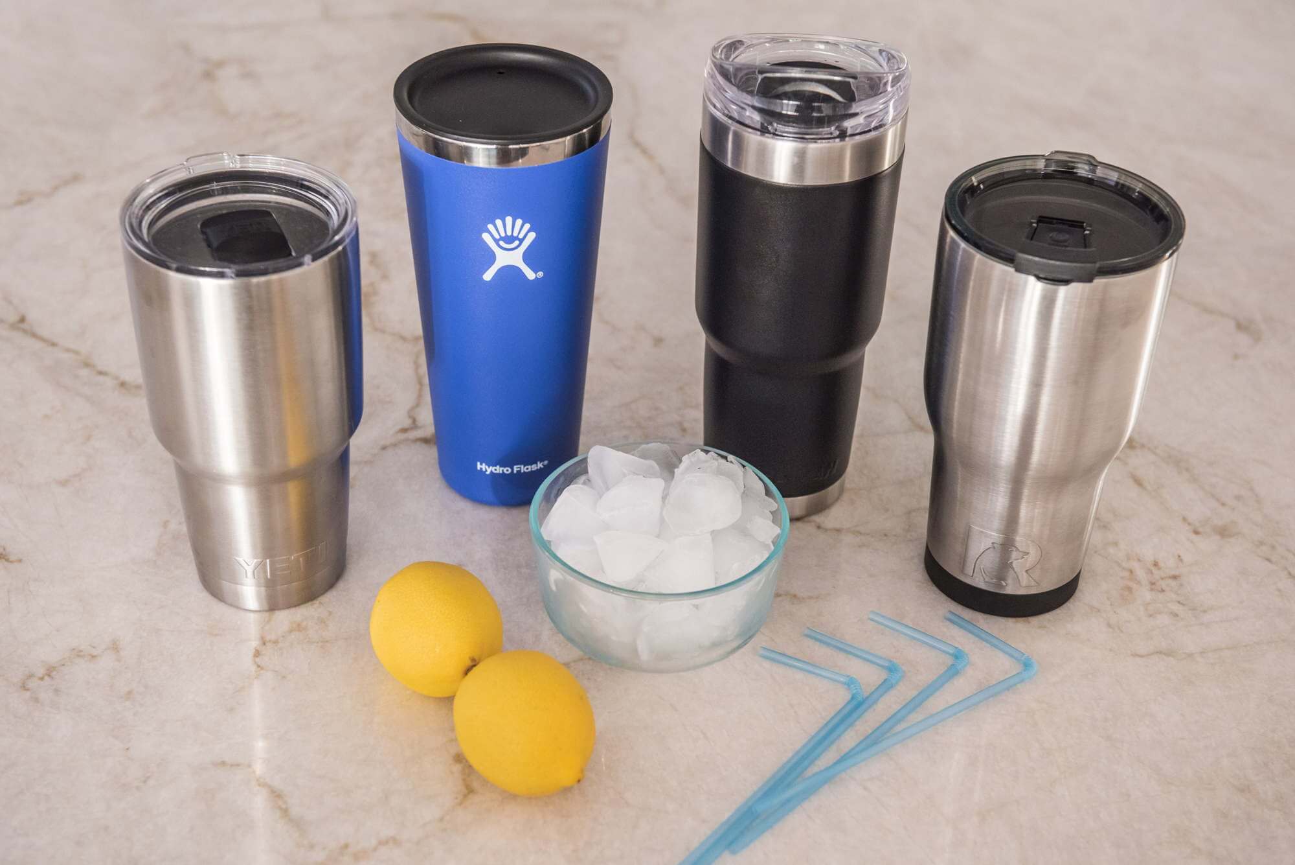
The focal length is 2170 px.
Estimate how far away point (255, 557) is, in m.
0.953
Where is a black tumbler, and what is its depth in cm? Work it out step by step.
Position in the image: (794, 247)
Edges: (790, 512), (805, 37)
Apparent span = √((805 - 790)² + (512 - 37)²) = 475 px
Actual span ≈ 20.9 cm
Depth = focal length · actual span / apparent span = 2170 · 20.9 / 475 = 95.5 cm
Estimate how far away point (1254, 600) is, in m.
0.989
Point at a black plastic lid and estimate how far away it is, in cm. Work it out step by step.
Position in the image: (1063, 216)
Edges: (944, 201), (1182, 232)
Apparent span = √((1182 - 944)² + (232 - 201)²) = 240 px
Actual span ≈ 10.1 cm
Depth = focal length · actual span / apparent span = 2170 · 10.1 / 240 = 91.3 cm
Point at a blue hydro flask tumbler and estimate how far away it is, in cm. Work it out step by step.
Position in the image: (504, 254)
Edges: (504, 44), (504, 503)
Apparent span = 503 - 44 = 459 px
Actual span ≈ 20.6 cm
Depth = focal length · actual span / apparent span = 2170 · 20.6 / 459 = 97.4 cm
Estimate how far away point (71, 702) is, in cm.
91.4
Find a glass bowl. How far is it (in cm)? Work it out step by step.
Position in the image: (653, 613)
Edges: (536, 571), (764, 615)
Apparent span = √((764 - 536)² + (615 - 571)²) = 232 px
Actual span ≈ 9.9 cm
Depth = focal length · actual span / apparent span = 2170 · 9.9 / 232 = 92.6 cm
